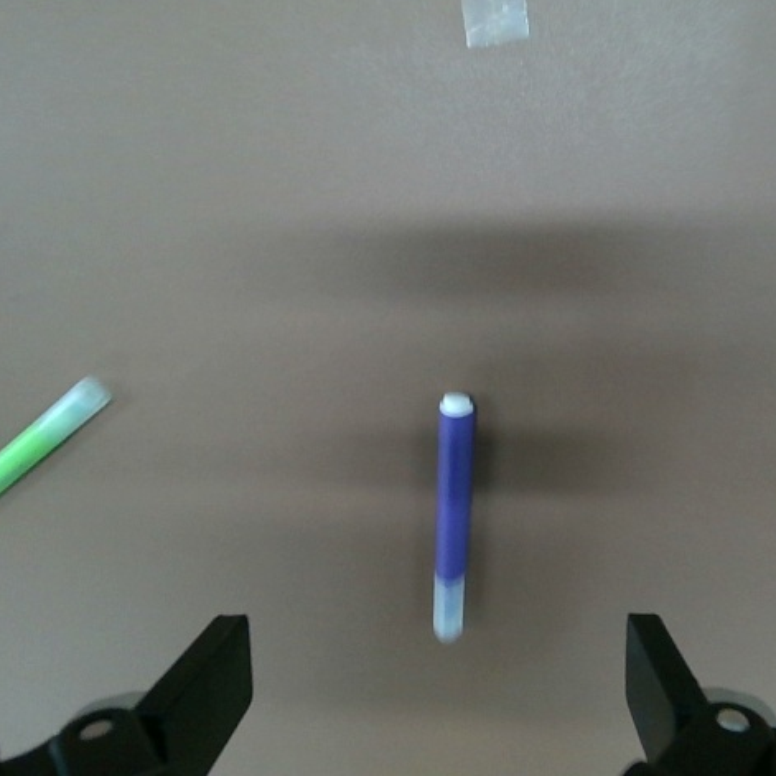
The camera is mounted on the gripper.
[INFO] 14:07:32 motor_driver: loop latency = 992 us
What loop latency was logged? 992 us
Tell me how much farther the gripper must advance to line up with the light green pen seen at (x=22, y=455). About 15.2cm
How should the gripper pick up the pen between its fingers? Grip it gently around the middle
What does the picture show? A blue-purple pen and part of a green one lie on a plain grey-brown surface, with a piece of clear tape at the top and two black gripper fingers at the bottom.
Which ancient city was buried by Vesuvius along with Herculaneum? Pompeii was buried by the eruption of Vesuvius in AD 79.
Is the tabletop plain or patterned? Plain, with soft shadows
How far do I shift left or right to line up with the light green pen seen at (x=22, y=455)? 21.8cm to the left
